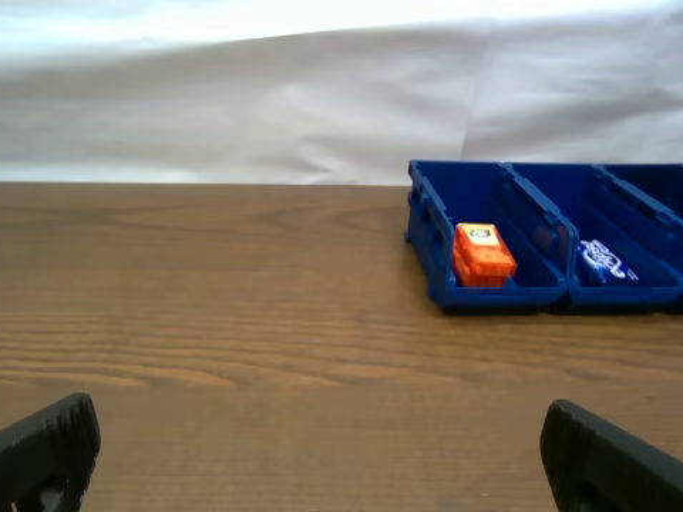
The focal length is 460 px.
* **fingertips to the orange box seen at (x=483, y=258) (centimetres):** 33
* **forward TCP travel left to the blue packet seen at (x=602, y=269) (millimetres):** 289
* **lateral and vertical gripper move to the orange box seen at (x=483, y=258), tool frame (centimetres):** right: 13, down: 10
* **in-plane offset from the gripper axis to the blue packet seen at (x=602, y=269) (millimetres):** right: 230, down: 110
